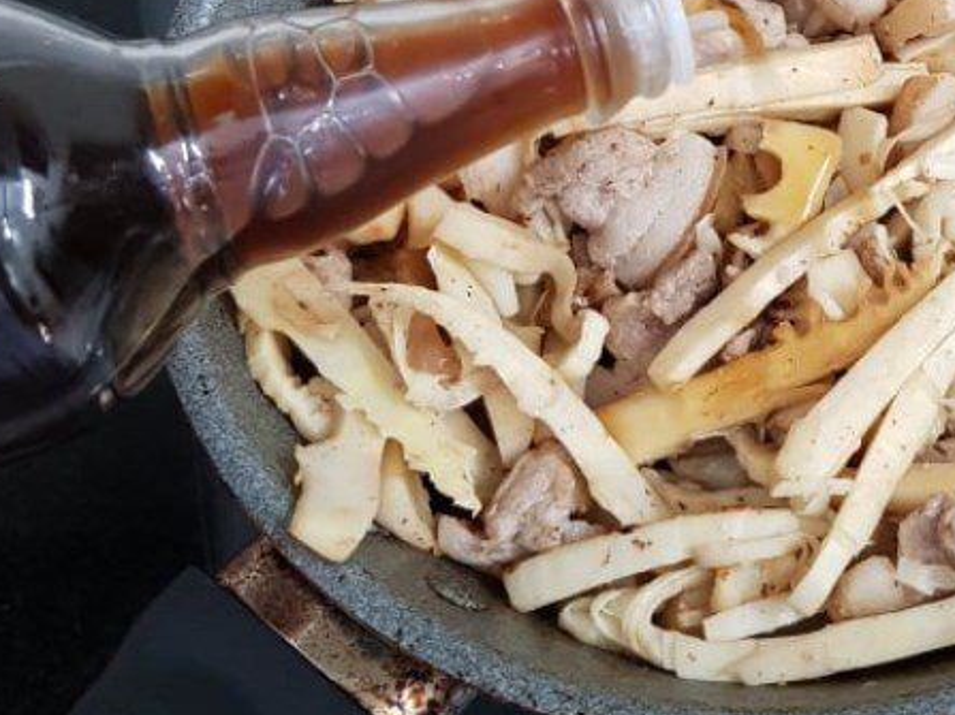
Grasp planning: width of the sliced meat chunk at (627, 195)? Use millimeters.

roughly 32 millimeters

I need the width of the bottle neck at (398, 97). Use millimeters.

roughly 35 millimeters

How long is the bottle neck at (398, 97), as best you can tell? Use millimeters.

roughly 104 millimeters

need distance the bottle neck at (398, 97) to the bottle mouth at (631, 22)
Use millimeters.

roughly 46 millimeters

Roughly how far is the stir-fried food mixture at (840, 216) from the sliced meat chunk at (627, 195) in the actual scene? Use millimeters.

roughly 45 millimeters

